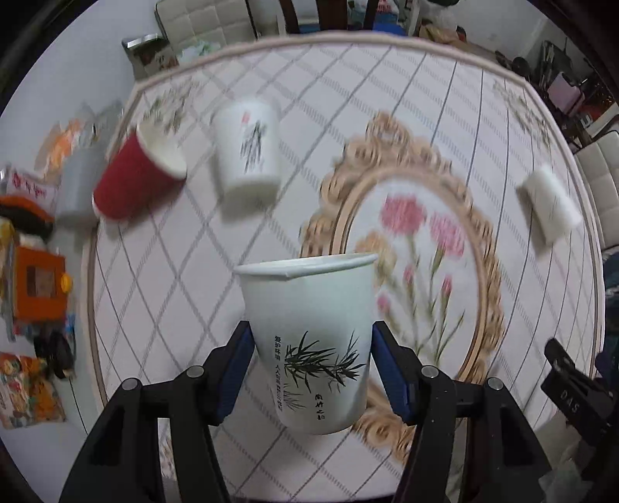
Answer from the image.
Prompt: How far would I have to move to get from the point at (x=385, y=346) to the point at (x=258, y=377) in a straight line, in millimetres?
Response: Around 151 mm, point to point.

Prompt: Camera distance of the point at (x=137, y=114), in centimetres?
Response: It's 27.0 cm away.

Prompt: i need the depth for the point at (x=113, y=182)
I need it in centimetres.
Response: It's 17.1 cm away.

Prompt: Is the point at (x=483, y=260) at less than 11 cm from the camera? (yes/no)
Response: No.

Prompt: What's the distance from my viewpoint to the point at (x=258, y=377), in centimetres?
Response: I'd estimate 19.7 cm.

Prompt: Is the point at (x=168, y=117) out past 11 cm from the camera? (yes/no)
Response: Yes.

